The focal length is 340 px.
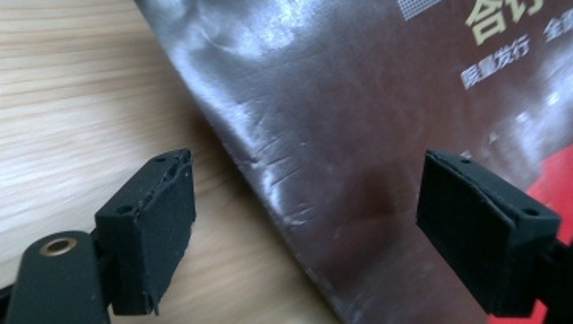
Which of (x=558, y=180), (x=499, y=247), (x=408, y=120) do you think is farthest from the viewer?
(x=558, y=180)

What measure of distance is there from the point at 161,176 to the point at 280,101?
0.035 m

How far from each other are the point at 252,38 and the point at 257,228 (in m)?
0.059

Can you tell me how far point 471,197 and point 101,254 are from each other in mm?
76

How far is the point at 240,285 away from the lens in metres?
0.102

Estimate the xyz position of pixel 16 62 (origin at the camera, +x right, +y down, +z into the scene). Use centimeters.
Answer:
(-8.8, -3.3, 10.6)

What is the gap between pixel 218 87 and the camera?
0.272 ft

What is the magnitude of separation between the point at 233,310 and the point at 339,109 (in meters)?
0.064

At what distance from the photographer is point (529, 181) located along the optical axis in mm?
124

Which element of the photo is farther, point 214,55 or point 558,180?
point 558,180

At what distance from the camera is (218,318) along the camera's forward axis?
0.313 feet

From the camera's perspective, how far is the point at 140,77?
0.397 feet

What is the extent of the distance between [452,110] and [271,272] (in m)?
0.075

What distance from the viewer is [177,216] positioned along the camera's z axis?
7.9 cm

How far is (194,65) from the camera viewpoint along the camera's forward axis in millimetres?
81

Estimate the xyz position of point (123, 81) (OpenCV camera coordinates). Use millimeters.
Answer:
(-58, -29, 118)

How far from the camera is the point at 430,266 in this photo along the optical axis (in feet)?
0.342

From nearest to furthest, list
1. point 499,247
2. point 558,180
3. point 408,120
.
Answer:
point 499,247 < point 408,120 < point 558,180

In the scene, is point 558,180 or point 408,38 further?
point 558,180

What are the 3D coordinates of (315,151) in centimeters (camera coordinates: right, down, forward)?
(0.8, -0.3, 9.2)

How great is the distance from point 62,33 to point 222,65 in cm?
7.6

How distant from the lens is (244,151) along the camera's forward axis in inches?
3.46
